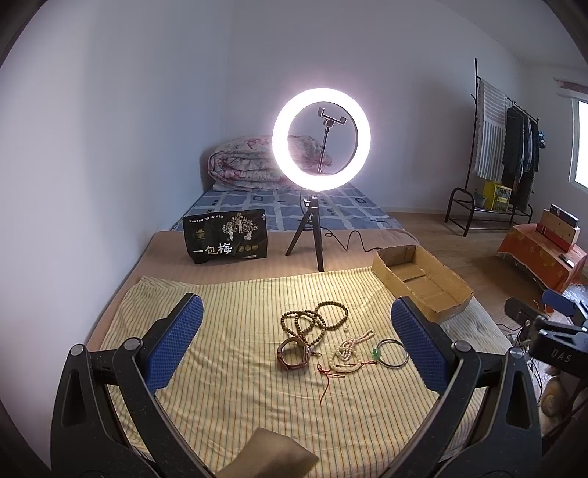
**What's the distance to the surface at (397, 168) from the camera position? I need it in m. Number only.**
1.884

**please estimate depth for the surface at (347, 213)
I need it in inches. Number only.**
42.1

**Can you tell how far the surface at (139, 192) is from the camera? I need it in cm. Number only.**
59.0

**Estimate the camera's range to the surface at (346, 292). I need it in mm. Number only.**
530

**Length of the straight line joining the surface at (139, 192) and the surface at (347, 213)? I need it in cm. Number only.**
88.7

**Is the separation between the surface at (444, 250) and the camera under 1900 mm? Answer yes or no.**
Yes.

